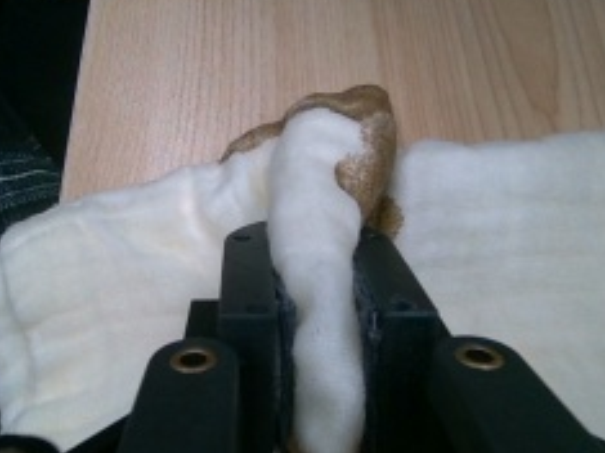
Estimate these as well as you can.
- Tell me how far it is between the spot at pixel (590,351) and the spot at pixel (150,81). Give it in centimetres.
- roughly 12.3 centimetres
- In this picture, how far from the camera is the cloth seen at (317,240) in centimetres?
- roughly 8.7 centimetres
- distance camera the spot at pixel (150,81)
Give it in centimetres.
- roughly 15.0 centimetres
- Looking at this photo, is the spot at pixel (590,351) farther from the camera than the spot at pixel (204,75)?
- nope
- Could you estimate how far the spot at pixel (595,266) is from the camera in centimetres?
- roughly 12.3 centimetres
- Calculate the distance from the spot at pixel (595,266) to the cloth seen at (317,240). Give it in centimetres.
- roughly 6.9 centimetres
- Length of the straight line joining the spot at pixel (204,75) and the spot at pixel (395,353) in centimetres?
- roughly 10.4 centimetres
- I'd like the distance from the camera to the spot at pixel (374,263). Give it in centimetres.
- roughly 8.5 centimetres
